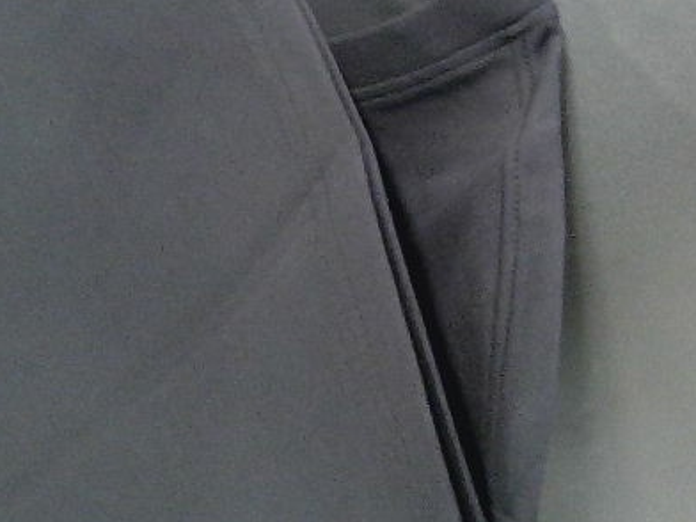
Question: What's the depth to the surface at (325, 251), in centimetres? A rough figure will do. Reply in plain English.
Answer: The surface at (325, 251) has a depth from the camera of 24 cm.

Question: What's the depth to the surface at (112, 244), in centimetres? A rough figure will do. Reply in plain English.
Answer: The surface at (112, 244) has a depth from the camera of 27 cm.

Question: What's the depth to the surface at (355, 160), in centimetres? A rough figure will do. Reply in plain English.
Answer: The surface at (355, 160) has a depth from the camera of 24 cm.

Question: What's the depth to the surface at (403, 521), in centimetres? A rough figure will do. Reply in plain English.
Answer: The surface at (403, 521) has a depth from the camera of 24 cm.

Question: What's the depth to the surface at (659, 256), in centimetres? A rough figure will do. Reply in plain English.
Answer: The surface at (659, 256) has a depth from the camera of 22 cm.

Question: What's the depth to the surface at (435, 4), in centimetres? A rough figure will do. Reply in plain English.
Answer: The surface at (435, 4) has a depth from the camera of 22 cm.

